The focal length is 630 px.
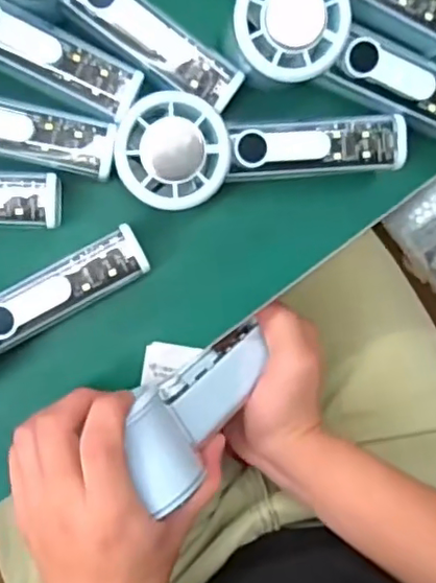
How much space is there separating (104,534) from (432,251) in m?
0.593

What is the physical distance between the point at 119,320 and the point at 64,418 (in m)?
0.075

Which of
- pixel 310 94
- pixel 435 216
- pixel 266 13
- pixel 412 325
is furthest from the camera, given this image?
pixel 435 216

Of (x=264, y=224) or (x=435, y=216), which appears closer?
(x=264, y=224)

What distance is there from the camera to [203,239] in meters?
0.372

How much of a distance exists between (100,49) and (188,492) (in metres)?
0.239

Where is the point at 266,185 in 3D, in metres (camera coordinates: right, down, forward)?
(0.028, -0.062, 0.374)

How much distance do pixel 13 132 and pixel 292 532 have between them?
0.321 m

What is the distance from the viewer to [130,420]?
0.321 metres

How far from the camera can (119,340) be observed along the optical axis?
1.228 ft

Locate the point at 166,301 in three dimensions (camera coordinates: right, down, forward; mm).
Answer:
(-31, 6, 373)

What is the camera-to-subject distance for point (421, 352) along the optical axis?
504 millimetres

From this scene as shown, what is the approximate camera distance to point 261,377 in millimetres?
394

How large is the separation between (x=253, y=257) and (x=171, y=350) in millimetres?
76

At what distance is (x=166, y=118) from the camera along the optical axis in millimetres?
313

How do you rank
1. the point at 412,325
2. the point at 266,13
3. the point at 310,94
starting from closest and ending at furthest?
the point at 266,13 < the point at 310,94 < the point at 412,325

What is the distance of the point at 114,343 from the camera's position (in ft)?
1.234

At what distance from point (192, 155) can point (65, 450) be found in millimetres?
161

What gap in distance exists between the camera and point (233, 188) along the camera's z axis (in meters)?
0.370

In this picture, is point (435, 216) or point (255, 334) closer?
point (255, 334)

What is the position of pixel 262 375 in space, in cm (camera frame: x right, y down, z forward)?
(2.7, 5.2, 39.5)

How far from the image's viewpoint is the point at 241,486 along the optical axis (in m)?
0.479

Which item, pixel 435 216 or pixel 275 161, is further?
pixel 435 216
